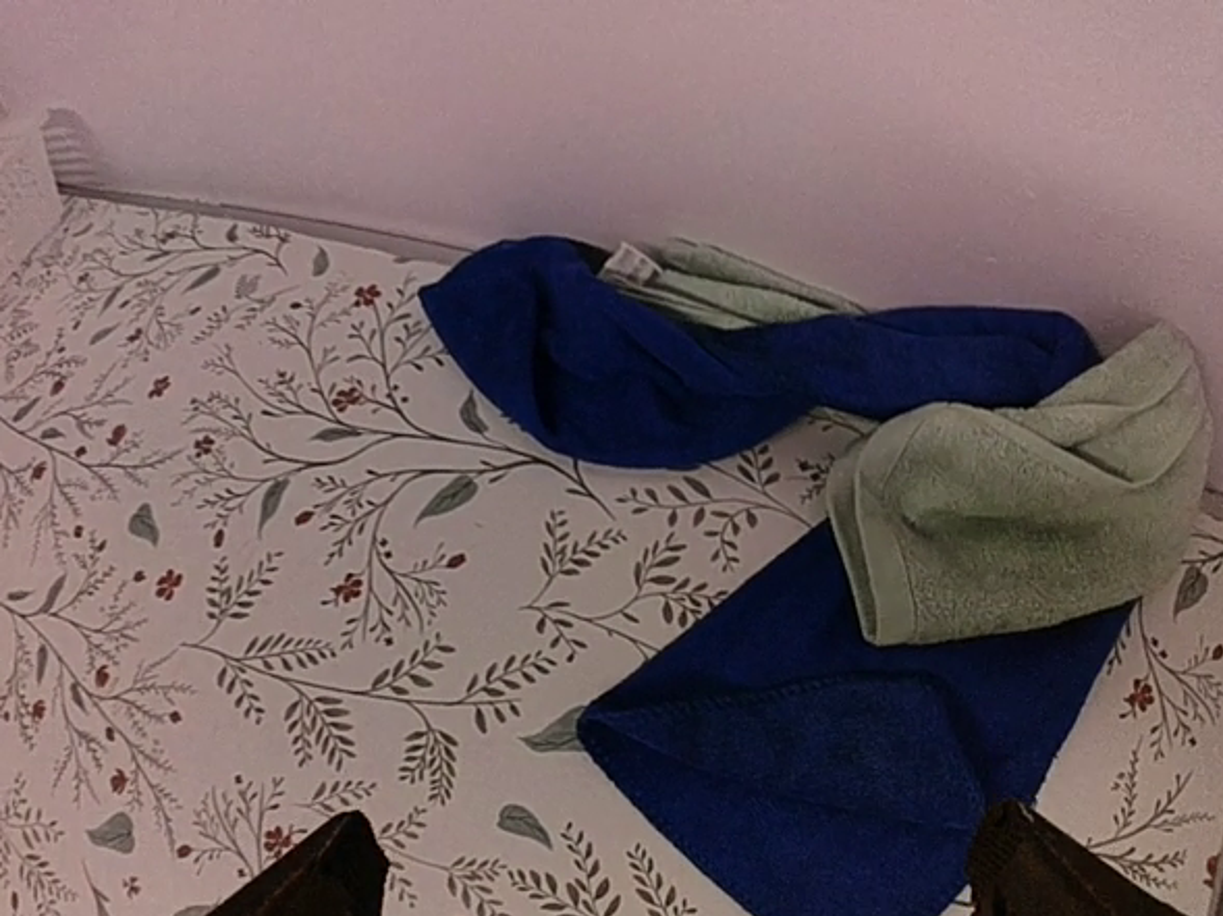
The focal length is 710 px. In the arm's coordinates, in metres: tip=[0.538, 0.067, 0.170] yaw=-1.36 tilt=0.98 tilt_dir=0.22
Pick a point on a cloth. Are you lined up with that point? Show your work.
Cloth: at (823, 767)
Going straight down, the gripper lands at: (687, 869)
Gap right in the image ≈ 0.048 m
Gap up in the image ≈ 0.033 m
Image right, in the arm's axes = (cos(yaw), sin(yaw)) = (cos(-1.36), sin(-1.36)) = (0.209, -0.978)
Image up, in the arm's axes = (-sin(yaw), cos(yaw)) = (0.978, 0.209)
Move = gap right * image right + gap up * image up = 0.048 * (0.209, -0.978) + 0.033 * (0.978, 0.209) = (0.042, -0.040) m
New position = tip + move = (0.538, 0.067) + (0.042, -0.040) = (0.580, 0.027) m
Distance to move = sqrt(0.042^2 + (-0.040)^2) = 0.058 m
Lined up (within 0.02 m)? 0.058 >= 0.02, so no
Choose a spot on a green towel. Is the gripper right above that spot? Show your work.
Green towel: at (1003, 520)
Going straight down, the gripper lands at: (687, 869)
Gap right in the image ≈ 0.131 m
Gap up in the image ≈ 0.119 m
Image right, in the arm's axes = (cos(yaw), sin(yaw)) = (cos(-1.36), sin(-1.36)) = (0.209, -0.978)
Image up, in the arm's axes = (-sin(yaw), cos(yaw)) = (0.978, 0.209)
Move = gap right * image right + gap up * image up = 0.131 * (0.209, -0.978) + 0.119 * (0.978, 0.209) = (0.144, -0.103) m
New position = tip + move = (0.538, 0.067) + (0.144, -0.103) = (0.682, -0.036) m
Distance to move = sqrt(0.144^2 + (-0.103)^2) = 0.177 m
Lined up (within 0.02 m)? 0.177 >= 0.02, so no
